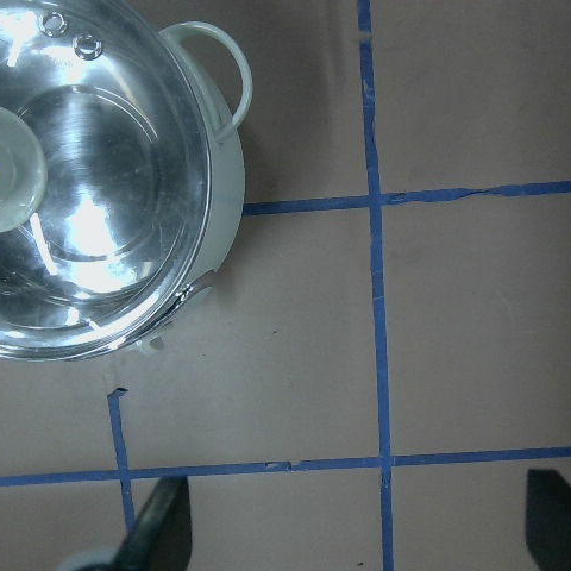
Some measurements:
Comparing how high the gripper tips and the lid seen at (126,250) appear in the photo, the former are lower.
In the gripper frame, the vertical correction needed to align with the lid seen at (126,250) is 56 mm up.
